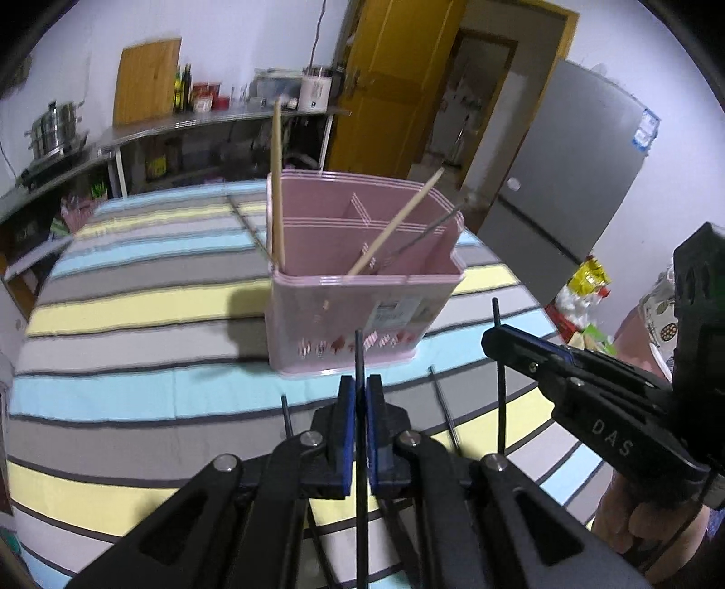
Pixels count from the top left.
**Does the pink utensil caddy @ (363, 290) appear deeper in the image than the striped tablecloth @ (136, 308)? (yes/no)**
no

**camera to the surface at (502, 297) distance pls
Answer in centimeters.**
about 37.2 cm

**How far is the yellow door @ (385, 82) from where the picture was taken (centimeters)?**
about 122.4 cm

